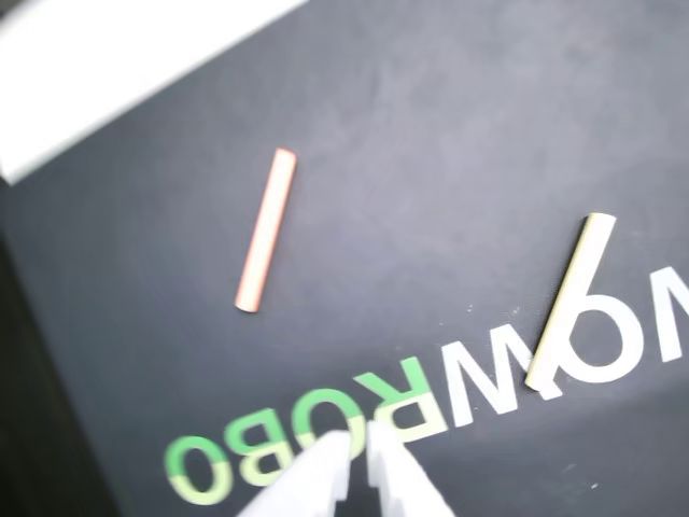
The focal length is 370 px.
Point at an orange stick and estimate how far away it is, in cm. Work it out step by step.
Pixel: (259, 255)
Endpoints: (245, 310), (287, 149)
Span in pixels = √((287 − 245)² + (310 − 149)²) = 166 px
Physical span ≈ 8.2 cm
Depth = focal length × physical span / span in pixels = 370 × 8.2 / 166 = 18.3 cm
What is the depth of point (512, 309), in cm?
17.4
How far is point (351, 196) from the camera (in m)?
0.182
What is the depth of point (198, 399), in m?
0.210
